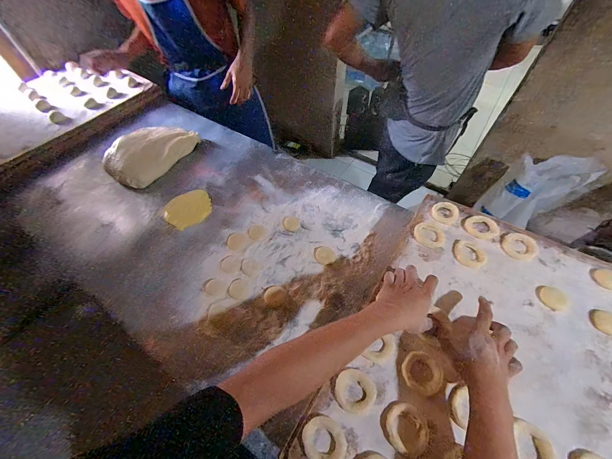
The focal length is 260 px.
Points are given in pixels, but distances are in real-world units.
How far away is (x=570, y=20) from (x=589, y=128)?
47.9cm

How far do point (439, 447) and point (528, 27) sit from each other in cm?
93.7

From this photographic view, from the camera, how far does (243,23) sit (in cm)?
104.8

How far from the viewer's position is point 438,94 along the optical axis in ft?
2.839

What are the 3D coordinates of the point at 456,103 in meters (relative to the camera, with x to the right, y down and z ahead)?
(0.485, -0.407, 0.841)

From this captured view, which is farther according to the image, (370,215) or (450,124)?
(450,124)

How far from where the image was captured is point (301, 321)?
567 millimetres

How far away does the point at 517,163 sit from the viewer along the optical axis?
1.241 m

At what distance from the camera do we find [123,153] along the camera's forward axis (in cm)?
81.4

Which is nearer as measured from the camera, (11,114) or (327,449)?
(327,449)

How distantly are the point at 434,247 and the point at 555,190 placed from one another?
124.0cm

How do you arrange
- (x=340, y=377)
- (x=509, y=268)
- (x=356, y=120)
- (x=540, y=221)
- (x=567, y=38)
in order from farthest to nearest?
1. (x=356, y=120)
2. (x=540, y=221)
3. (x=567, y=38)
4. (x=509, y=268)
5. (x=340, y=377)

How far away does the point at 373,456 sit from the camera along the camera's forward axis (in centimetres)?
37.1

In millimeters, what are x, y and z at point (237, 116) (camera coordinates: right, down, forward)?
(-297, -490, 1137)

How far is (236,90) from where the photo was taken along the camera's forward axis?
1021mm

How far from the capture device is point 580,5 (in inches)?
42.22

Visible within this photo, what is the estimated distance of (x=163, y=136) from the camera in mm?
874

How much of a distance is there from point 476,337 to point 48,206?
1084 mm

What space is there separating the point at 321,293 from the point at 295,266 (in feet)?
0.304

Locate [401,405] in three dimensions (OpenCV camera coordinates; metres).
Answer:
(0.146, 0.270, 0.400)

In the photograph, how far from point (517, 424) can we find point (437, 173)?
201.7 cm

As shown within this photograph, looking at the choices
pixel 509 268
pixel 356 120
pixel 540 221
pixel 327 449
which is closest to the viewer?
pixel 327 449
